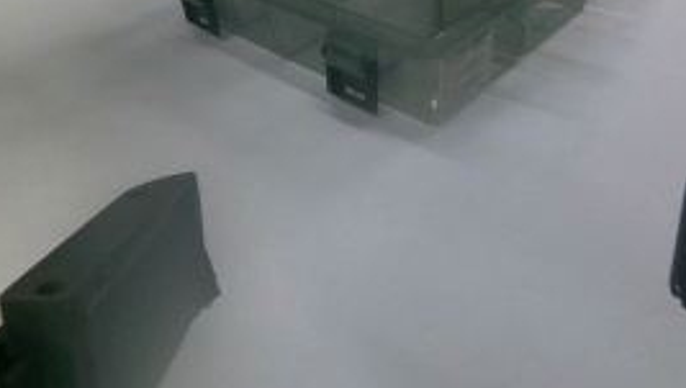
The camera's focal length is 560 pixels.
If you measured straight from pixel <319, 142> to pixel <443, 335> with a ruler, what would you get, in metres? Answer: 0.10 metres
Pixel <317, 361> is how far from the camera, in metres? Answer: 0.16 metres
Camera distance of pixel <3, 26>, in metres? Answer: 0.35 metres
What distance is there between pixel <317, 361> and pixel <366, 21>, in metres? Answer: 0.12 metres
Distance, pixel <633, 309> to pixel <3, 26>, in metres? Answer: 0.38 metres
